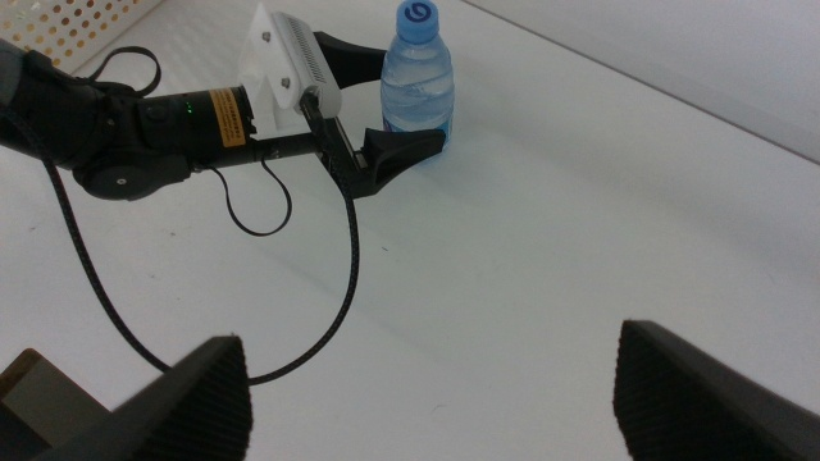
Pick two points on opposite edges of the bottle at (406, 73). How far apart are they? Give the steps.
Actual size ≈ 6.1 cm
Edges: (382, 73), (452, 73)
Size in the image = 452 − 382 = 70 px
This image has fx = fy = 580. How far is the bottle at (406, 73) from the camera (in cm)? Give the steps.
Distance from the camera = focal length × actual size ÷ size in the image = 580 × 6.1 ÷ 70 = 50.5 cm
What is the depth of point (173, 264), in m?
0.522
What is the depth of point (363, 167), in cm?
41.5
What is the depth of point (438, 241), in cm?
52.8
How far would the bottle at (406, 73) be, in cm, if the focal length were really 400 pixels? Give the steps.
Distance from the camera = focal length × actual size ÷ size in the image = 400 × 6.1 ÷ 70 = 34.9 cm
